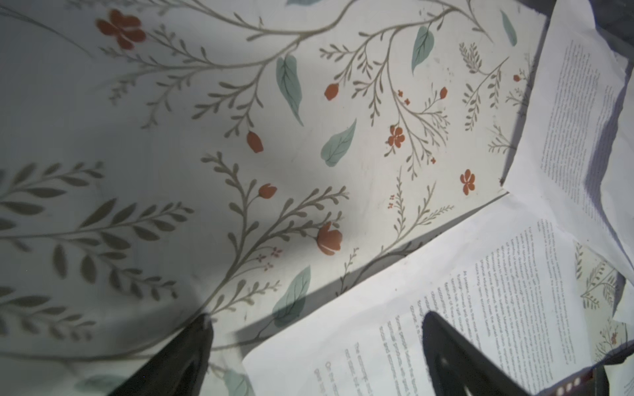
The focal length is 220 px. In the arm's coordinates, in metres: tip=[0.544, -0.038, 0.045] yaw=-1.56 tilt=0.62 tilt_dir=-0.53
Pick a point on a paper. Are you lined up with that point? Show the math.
Paper: pixel (492, 274)
Where the gripper would land, going straight down: (298, 303)
Error right in the image ≈ 0.158 m
Error up in the image ≈ -0.002 m
Image right, in the arm's axes = (cos(yaw), sin(yaw)) = (cos(-1.56), sin(-1.56)) = (0.011, -1.000)
Image up, in the arm's axes = (-sin(yaw), cos(yaw)) = (1.000, 0.011)
Move = error right × image right + error up × image up = 0.158 × (0.011, -1.000) + (-0.002) × (1.000, 0.011) = (0.000, -0.158) m
Target = tip + move = (0.544, -0.038) + (0.000, -0.158) = (0.544, -0.196) m
Distance to move = √(0.000² + (-0.158)²) = 0.158 m
Lined up (within 0.02 m)? 0.158 ≥ 0.02, so no
